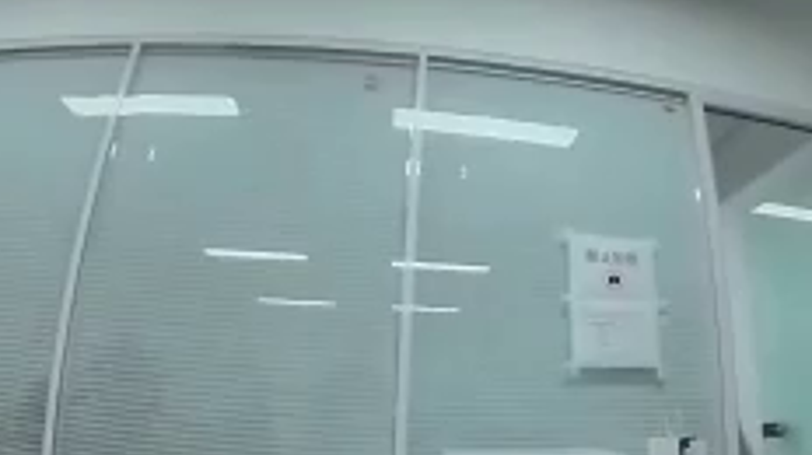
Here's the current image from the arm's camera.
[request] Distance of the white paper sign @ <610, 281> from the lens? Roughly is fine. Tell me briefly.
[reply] Close to 173 cm.
